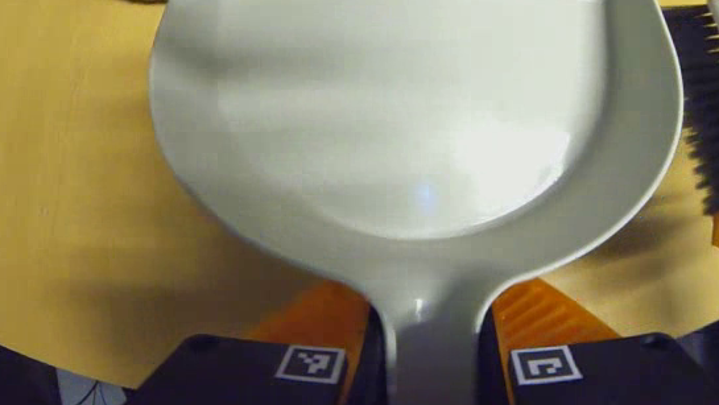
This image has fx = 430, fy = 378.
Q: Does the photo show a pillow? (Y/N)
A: N
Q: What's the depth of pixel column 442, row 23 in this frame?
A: 13.9 centimetres
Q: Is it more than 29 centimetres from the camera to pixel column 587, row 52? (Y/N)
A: N
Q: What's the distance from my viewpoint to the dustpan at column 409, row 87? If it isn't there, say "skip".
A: 14.4 centimetres
